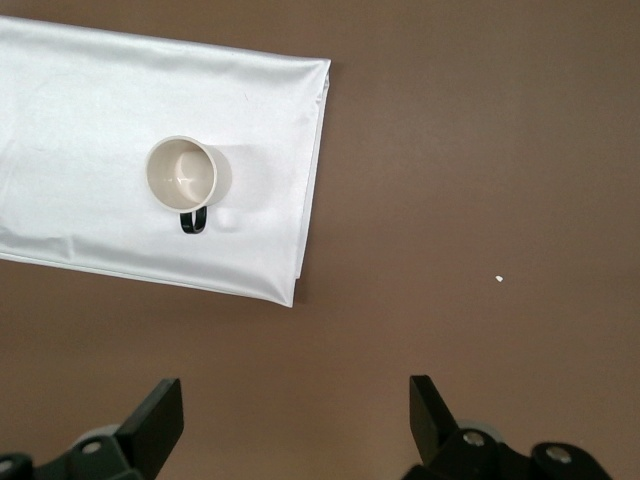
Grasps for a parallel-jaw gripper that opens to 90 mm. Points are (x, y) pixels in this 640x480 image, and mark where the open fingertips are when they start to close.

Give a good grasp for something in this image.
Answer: [[181, 126], [183, 158]]

